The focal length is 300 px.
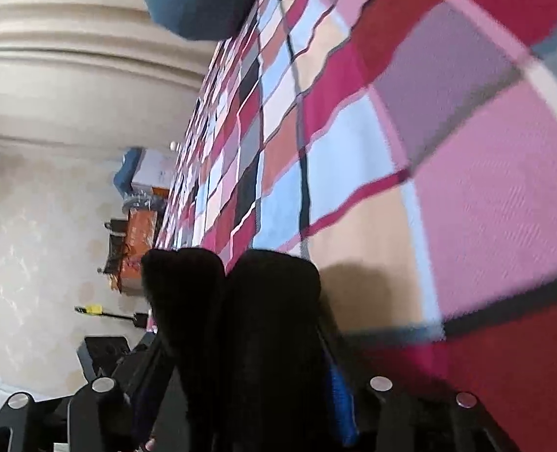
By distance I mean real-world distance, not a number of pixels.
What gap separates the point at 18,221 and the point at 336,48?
2.715m

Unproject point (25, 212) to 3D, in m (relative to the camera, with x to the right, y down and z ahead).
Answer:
(-2.084, -0.163, 1.857)

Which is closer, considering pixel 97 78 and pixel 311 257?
pixel 311 257

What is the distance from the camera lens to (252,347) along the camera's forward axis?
94mm

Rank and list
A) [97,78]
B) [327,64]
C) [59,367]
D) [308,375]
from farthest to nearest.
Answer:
1. [59,367]
2. [97,78]
3. [327,64]
4. [308,375]

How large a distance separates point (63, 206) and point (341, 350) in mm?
2653

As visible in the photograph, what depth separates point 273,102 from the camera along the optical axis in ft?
0.893

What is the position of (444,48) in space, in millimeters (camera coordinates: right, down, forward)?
(68, -71, 91)

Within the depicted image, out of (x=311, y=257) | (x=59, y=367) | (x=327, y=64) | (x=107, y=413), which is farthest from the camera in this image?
(x=59, y=367)

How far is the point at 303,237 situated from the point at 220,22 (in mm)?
602

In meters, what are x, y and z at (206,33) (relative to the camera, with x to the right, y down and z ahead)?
(-0.148, -0.441, 0.570)

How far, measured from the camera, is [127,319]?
6.185ft

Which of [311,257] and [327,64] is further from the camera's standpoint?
[327,64]

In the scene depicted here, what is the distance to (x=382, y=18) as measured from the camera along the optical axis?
0.132 metres

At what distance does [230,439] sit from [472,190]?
0.355 feet

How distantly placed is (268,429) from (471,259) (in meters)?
0.080

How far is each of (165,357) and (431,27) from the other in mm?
168

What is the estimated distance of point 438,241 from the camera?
0.286 feet

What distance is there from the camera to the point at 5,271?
1.636m

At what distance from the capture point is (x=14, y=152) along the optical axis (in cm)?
183.2

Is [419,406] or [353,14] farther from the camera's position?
[353,14]

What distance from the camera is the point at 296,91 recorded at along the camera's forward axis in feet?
0.740

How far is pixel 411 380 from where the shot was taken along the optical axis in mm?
80
